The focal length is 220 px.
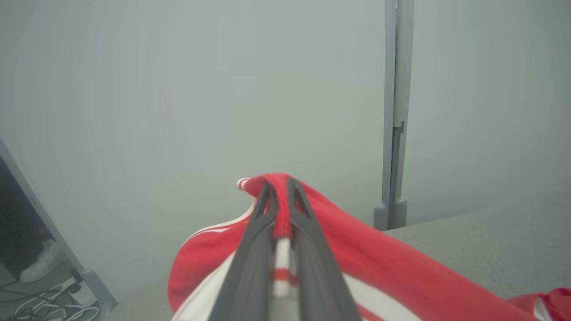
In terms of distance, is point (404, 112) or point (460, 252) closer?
point (460, 252)

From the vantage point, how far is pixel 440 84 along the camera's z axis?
59.7cm

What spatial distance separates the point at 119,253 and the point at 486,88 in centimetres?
117.3

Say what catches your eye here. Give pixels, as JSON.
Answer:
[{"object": "garment", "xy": [357, 263]}]

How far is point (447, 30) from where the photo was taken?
1.789ft

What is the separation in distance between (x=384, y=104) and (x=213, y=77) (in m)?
0.45

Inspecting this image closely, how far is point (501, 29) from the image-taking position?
55.6cm

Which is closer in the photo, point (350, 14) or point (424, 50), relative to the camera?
point (350, 14)

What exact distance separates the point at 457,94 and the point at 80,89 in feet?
3.16

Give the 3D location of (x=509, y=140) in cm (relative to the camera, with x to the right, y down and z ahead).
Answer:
(72.6, -10.1, 68.6)

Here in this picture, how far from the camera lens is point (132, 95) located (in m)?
0.49

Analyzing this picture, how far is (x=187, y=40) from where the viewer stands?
0.47m

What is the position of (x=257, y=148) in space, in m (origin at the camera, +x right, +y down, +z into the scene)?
(-0.077, -0.059, 0.585)

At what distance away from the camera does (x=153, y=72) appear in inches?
19.04

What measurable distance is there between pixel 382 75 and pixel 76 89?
0.73 meters

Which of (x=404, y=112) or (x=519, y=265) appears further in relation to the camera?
(x=404, y=112)

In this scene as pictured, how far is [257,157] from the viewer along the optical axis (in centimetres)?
59.3

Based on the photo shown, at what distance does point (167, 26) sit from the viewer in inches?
18.02
